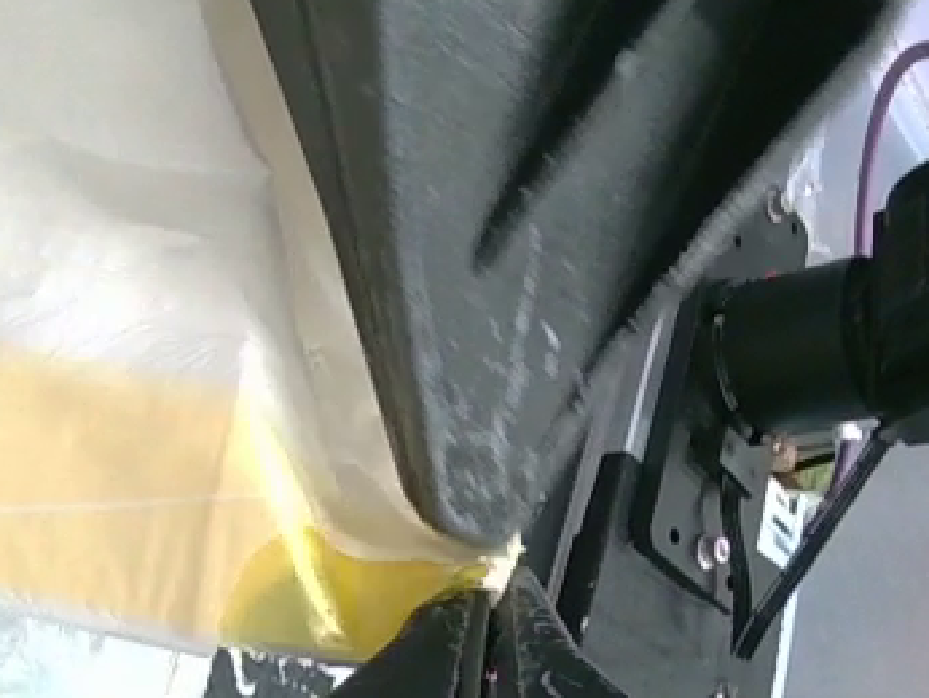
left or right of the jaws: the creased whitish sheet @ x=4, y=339 Left, no doubt.
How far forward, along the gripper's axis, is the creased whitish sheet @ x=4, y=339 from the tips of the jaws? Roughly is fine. Approximately 0.01 metres.
